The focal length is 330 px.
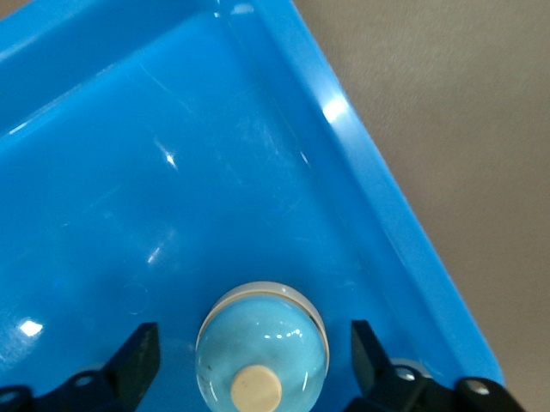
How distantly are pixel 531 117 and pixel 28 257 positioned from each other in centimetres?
26.9

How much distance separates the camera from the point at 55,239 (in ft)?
0.56

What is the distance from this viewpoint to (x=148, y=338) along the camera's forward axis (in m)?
0.14

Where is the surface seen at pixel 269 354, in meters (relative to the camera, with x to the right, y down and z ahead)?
(-0.003, 0.060, 0.134)

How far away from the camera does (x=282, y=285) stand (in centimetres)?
16.5

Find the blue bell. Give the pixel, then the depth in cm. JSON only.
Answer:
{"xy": [262, 347], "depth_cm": 13.5}

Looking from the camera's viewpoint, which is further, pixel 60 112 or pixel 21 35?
pixel 60 112

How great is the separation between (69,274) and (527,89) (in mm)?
254

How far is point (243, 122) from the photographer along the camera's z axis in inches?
6.57

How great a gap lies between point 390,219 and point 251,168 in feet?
0.23

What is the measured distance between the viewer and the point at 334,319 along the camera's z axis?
169 millimetres

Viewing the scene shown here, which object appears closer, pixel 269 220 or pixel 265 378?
pixel 265 378

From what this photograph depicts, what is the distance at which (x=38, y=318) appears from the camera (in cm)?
17.3

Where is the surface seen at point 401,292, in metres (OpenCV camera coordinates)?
(0.057, 0.039, 0.151)

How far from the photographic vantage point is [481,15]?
0.17 metres

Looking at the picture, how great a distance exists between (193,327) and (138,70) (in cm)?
13.4

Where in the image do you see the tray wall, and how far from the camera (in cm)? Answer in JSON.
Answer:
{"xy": [378, 188], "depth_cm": 13.8}

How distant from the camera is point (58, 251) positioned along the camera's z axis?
172 mm
